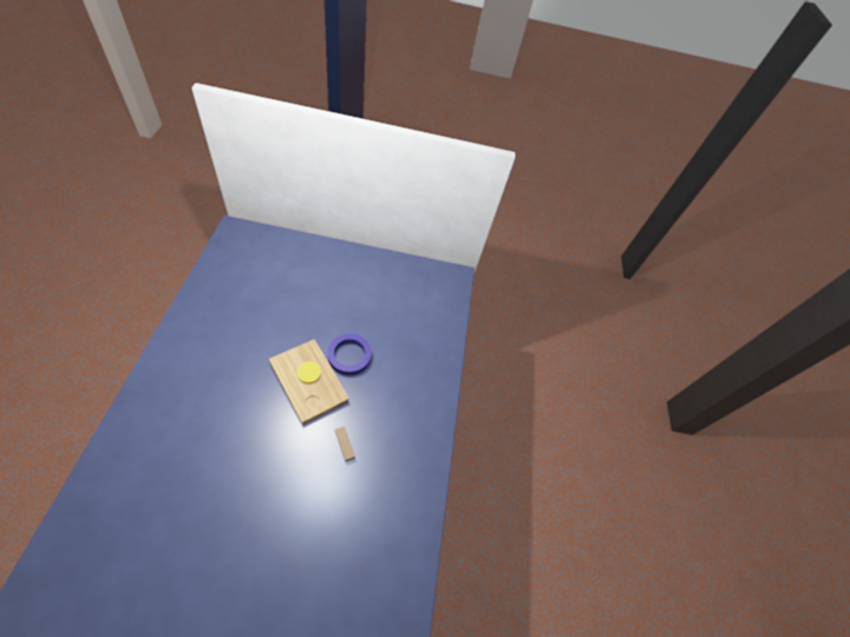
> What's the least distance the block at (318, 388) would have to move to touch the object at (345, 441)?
5 centimeters
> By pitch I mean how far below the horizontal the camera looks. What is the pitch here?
55°
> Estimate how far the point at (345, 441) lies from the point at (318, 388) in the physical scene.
14 centimeters
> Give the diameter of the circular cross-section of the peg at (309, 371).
5 centimeters
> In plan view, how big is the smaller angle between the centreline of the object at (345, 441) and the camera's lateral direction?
66°
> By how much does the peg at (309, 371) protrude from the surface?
1 centimeter
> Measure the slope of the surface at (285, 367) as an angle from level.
0°
